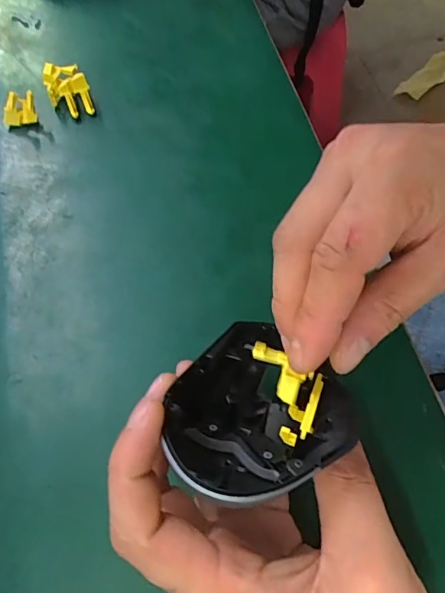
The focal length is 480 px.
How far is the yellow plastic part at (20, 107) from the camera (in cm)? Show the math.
Edge pixels: (12, 91), (12, 128)
Physical size ~ 3.0 cm
Size in pixels = 128 - 91 = 37 px
Distance from the camera = focal length * physical size / size in pixels = 480 * 3.0 / 37 = 38.9 cm
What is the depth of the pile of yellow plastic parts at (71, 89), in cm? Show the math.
Edge pixels: (75, 64), (75, 120)
Physical size ~ 4.6 cm
Size in pixels = 120 - 64 = 56 px
Distance from the camera = focal length * physical size / size in pixels = 480 * 4.6 / 56 = 39.4 cm
